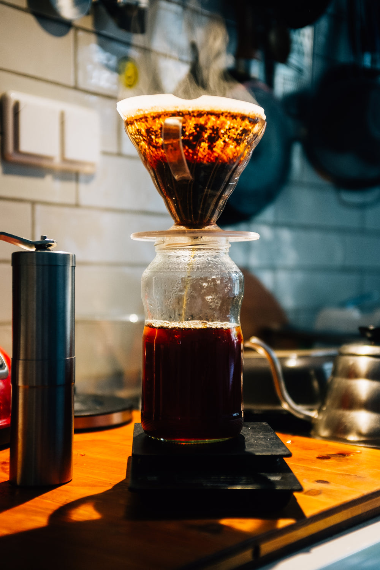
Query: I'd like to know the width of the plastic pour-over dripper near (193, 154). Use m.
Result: approx. 0.111 m
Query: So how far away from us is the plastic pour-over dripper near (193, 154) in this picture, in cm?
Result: approx. 68.0 cm
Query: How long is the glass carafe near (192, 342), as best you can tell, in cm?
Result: approx. 16.5 cm
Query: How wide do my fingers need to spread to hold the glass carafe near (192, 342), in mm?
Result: approx. 80 mm
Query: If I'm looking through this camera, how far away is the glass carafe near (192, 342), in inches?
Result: approx. 27.2 in
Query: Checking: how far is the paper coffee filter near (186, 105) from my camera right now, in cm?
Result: approx. 66.8 cm
